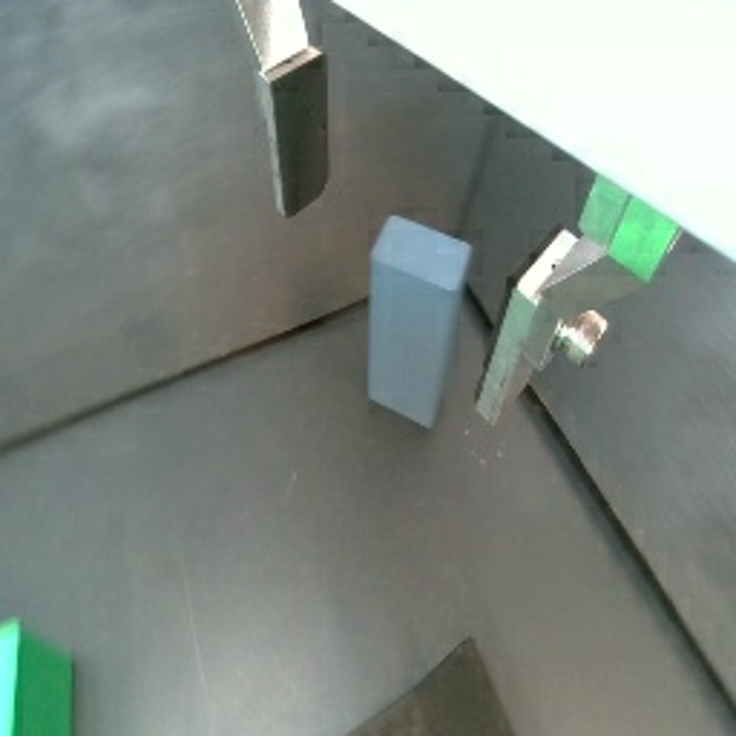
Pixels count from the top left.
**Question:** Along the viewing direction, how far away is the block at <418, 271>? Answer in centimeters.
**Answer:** 24.4 cm, roughly.

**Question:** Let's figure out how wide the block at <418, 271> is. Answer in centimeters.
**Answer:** About 5.2 cm, judging by the image.

